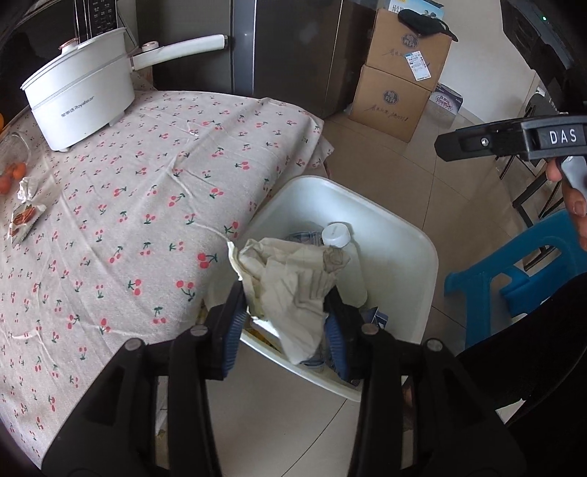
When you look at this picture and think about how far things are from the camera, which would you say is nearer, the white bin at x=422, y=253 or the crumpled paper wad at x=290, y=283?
crumpled paper wad
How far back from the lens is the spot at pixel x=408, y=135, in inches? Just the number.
34.6
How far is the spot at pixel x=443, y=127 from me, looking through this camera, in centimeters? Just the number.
119.2
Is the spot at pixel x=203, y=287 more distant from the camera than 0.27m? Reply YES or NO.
NO
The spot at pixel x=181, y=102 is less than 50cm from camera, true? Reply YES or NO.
YES
